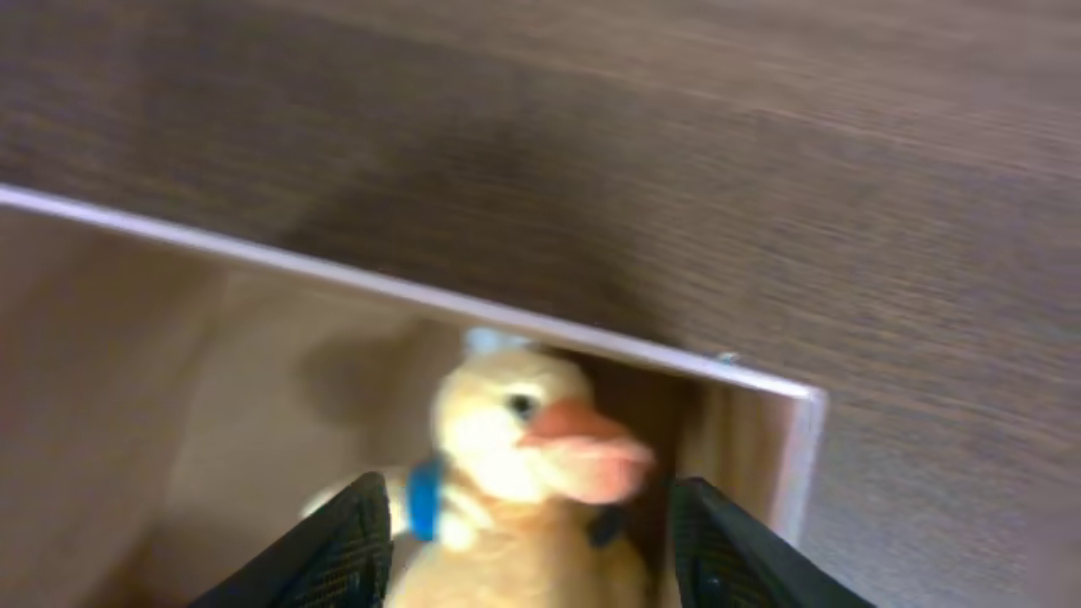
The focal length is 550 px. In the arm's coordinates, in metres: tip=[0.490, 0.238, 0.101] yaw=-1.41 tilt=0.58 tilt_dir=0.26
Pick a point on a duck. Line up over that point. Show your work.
Duck: pixel (509, 456)
Spot straight below the gripper: (548, 462)
Error right in the picture ~ -0.011 m
Error up in the picture ~ 0.000 m
Picture right, in the arm's axes = (cos(yaw), sin(yaw)) = (cos(-1.41), sin(-1.41)) = (0.160, -0.987)
Picture up, in the arm's axes = (-sin(yaw), cos(yaw)) = (0.987, 0.160)
Move = error right * picture right + error up * picture up = -0.011 * (0.160, -0.987) + 0.000 * (0.987, 0.160) = (-0.002, 0.011) m
New position = tip + move = (0.490, 0.238) + (-0.002, 0.011) = (0.488, 0.249) m
Distance to move = sqrt((-0.002)**2 + 0.011**2) = 0.011 m
Already lined up (within 0.02 m)? 0.011 < 0.02, so yes
